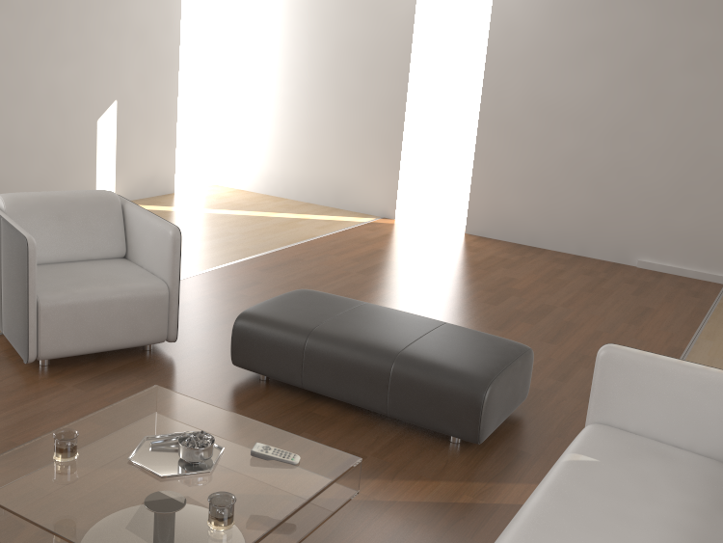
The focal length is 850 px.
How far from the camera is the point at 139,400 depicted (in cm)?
309

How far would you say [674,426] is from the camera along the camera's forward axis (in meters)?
3.00

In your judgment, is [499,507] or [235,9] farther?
[235,9]

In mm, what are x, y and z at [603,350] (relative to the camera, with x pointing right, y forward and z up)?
(851, 3073, -277)

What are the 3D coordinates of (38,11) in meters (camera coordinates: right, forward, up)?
(-2.53, 6.48, 2.03)

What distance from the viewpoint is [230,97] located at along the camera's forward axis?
869cm

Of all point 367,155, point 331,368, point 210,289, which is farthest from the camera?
point 367,155

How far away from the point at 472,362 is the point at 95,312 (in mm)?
1780

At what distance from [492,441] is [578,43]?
14.0 feet

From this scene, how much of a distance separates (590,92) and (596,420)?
4.44 m

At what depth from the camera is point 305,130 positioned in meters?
8.34

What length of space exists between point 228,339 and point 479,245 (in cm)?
326

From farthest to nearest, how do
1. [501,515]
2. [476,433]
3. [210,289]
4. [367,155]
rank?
[367,155] → [210,289] → [476,433] → [501,515]

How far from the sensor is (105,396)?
3.79 metres

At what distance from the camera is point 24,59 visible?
21.2ft

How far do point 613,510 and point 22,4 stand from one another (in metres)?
5.75

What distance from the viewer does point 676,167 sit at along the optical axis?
6783 millimetres

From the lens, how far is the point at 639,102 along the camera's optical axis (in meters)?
6.81

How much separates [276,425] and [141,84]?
16.1ft

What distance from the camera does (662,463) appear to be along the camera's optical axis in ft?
9.37

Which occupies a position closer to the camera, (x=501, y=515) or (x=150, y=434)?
(x=150, y=434)

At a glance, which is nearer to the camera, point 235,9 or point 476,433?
point 476,433

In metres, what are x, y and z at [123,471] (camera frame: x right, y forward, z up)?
(-0.73, 2.61, -0.61)
